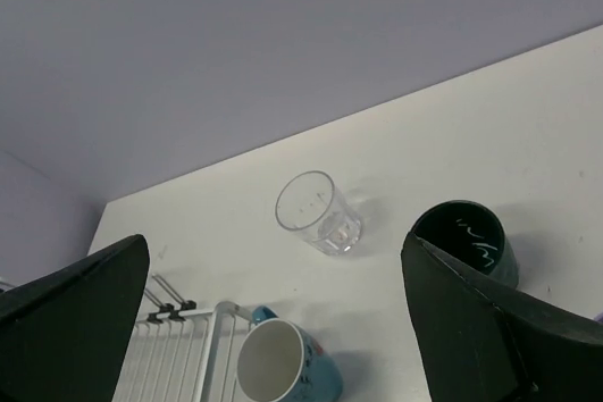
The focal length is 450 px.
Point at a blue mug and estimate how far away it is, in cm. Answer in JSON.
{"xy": [285, 370], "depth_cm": 46.8}
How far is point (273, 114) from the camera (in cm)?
72.8
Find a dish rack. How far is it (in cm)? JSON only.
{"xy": [177, 401], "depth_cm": 59.9}
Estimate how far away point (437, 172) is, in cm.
55.9
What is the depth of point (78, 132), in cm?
81.4
